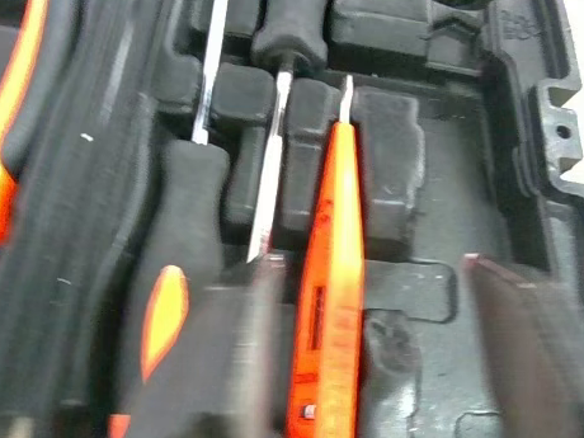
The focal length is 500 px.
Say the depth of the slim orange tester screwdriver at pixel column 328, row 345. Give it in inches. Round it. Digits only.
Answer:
5
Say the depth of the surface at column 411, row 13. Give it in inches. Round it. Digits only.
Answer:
7
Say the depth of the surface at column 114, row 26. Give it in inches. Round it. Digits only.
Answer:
6
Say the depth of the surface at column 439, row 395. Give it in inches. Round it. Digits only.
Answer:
5
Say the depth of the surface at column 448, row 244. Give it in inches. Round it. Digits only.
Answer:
6
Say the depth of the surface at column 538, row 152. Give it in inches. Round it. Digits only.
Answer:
6
